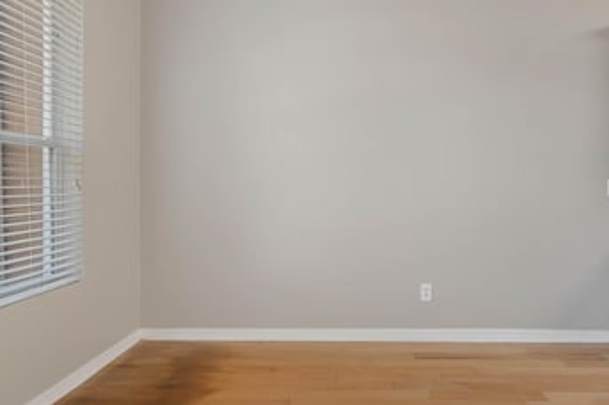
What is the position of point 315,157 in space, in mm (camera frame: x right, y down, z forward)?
(83, -318, 4240)

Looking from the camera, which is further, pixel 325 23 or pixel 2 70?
pixel 325 23

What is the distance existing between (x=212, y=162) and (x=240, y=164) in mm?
202

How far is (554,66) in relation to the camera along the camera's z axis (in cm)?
404

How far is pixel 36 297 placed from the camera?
10.0 feet

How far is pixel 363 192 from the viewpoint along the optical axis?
4221 mm

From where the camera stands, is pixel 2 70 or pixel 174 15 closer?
pixel 2 70

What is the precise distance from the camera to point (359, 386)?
10.9ft

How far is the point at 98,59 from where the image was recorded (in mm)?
3766

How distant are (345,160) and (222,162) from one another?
86 centimetres

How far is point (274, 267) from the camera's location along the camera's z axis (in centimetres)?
429

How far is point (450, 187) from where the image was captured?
164 inches

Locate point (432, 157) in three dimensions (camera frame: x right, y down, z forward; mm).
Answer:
(897, -316, 4159)

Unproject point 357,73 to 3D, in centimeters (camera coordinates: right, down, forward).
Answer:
(38, -90, 418)

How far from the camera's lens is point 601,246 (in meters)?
4.05

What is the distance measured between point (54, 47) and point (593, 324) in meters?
3.80

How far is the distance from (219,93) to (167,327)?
169 cm

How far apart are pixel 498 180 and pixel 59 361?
9.54 ft

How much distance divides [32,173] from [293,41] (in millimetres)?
1929

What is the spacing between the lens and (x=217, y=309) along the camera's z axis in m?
4.34
